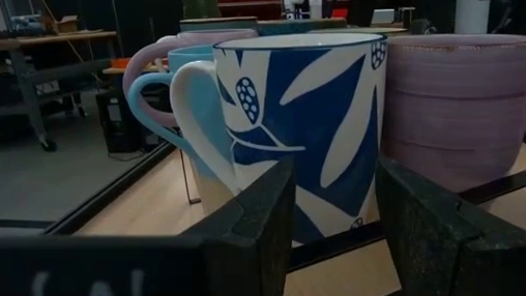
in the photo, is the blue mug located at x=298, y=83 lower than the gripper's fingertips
No.
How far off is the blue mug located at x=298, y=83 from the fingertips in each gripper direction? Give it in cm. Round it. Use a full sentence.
The end effector reaches the blue mug located at x=298, y=83 with its fingertips after moving 2cm left, 2cm up and 3cm forward.
